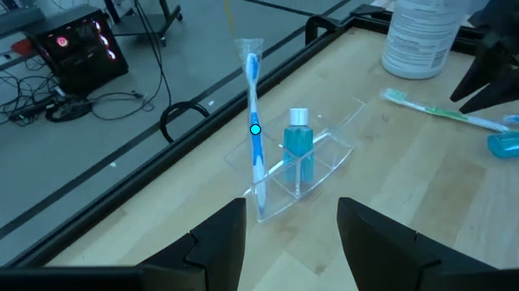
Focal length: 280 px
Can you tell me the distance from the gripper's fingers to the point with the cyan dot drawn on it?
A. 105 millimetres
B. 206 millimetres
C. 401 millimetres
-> B.
